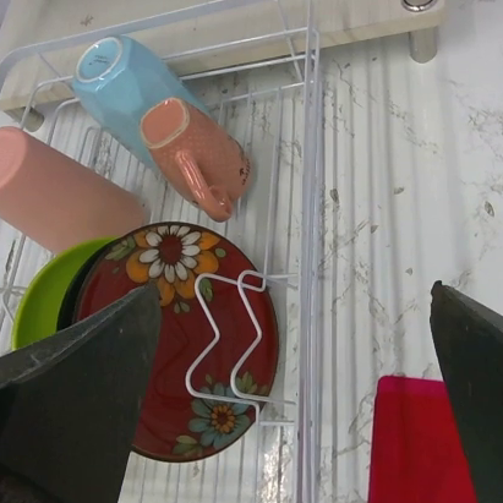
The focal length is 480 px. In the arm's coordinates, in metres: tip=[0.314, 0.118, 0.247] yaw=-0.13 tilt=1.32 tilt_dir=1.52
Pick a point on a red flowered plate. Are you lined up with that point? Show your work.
Red flowered plate: pixel (181, 426)
Where the gripper would land, going straight down: (390, 388)
Error right in the picture ≈ -0.129 m
Error up in the picture ≈ -0.027 m
Picture right, in the arm's axes = (cos(yaw), sin(yaw)) = (cos(-0.13), sin(-0.13)) = (0.992, -0.130)
Picture up, in the arm's axes = (-sin(yaw), cos(yaw)) = (0.130, 0.992)
Move = error right × picture right + error up × picture up = -0.129 × (0.992, -0.130) + (-0.027) × (0.130, 0.992) = (-0.131, -0.010) m
Target = tip + move = (0.314, 0.118) + (-0.131, -0.010) = (0.183, 0.108) m
Length of the move = √((-0.131)² + (-0.010)²) = 0.131 m
Lined up (within 0.02 m)? 0.131 ≥ 0.02, so no
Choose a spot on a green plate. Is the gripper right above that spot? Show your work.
Green plate: pixel (34, 322)
Where the gripper would land, going straight down: (390, 388)
Error right in the picture ≈ -0.204 m
Error up in the picture ≈ 0.032 m
Picture right, in the arm's axes = (cos(yaw), sin(yaw)) = (cos(-0.13), sin(-0.13)) = (0.992, -0.130)
Picture up, in the arm's axes = (-sin(yaw), cos(yaw)) = (0.130, 0.992)
Move = error right × picture right + error up × picture up = -0.204 × (0.992, -0.130) + 0.032 × (0.130, 0.992) = (-0.198, 0.058) m
Target = tip + move = (0.314, 0.118) + (-0.198, 0.058) = (0.116, 0.176) m
Length of the move = √((-0.198)² + 0.058²) = 0.206 m
Lined up (within 0.02 m)? 0.206 ≥ 0.02, so no
